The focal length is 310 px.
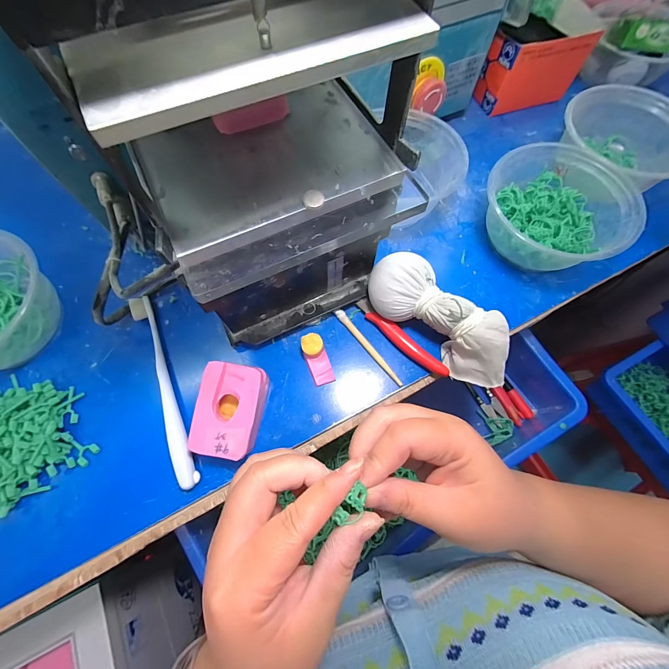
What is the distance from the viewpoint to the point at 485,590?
193 mm

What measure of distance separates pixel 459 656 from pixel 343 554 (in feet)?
0.33

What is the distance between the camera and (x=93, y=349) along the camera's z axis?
29.6cm

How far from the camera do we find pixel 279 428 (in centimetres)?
27.0

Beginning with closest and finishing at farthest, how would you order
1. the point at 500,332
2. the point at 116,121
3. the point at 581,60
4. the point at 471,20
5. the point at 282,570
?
1. the point at 116,121
2. the point at 282,570
3. the point at 500,332
4. the point at 471,20
5. the point at 581,60

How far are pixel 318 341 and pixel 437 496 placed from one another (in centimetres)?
15.8

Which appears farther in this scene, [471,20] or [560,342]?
[560,342]

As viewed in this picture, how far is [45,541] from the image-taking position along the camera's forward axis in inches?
9.43

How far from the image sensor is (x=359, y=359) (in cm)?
29.2

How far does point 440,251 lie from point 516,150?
4.58 inches

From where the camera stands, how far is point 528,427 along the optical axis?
39.3cm

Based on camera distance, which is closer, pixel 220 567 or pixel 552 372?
pixel 220 567

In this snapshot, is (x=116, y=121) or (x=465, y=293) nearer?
(x=116, y=121)

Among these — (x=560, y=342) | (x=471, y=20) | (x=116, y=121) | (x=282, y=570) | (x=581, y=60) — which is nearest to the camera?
(x=116, y=121)

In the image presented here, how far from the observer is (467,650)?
16.9 cm

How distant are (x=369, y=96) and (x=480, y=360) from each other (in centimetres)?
29.0

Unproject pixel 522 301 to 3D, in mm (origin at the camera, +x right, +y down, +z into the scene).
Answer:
(190, -34, 313)

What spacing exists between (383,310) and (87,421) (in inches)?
10.99

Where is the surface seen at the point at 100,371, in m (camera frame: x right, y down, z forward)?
(-0.218, 0.035, 0.289)

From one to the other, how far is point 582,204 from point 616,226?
0.144 ft

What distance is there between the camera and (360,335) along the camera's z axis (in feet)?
0.97

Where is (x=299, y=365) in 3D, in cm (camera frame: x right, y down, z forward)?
(-3.3, 2.9, 29.1)

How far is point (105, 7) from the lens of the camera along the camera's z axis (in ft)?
0.27
